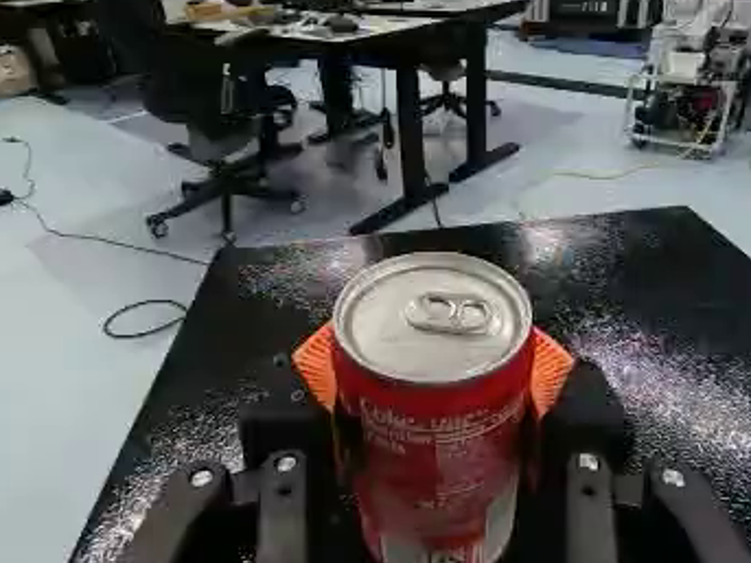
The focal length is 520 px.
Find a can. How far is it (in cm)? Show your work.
Pixel: (430, 351)
Opposite edges: (360, 420), (522, 420)
Span in pixels = 522 - 360 = 162 px
Physical span ≈ 4.4 cm
Depth = focal length · physical span / span in pixels = 520 · 4.4 / 162 = 14.1 cm
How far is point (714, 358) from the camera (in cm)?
34.4
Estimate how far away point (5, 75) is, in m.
4.386
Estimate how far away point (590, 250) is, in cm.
46.8
